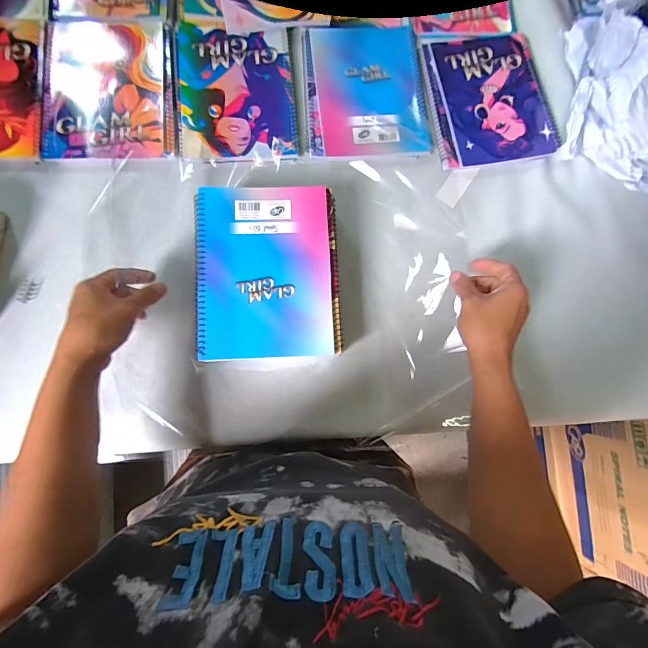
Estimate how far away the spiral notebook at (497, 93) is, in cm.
52.9
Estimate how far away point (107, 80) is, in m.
0.482
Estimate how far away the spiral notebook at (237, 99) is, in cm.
50.0
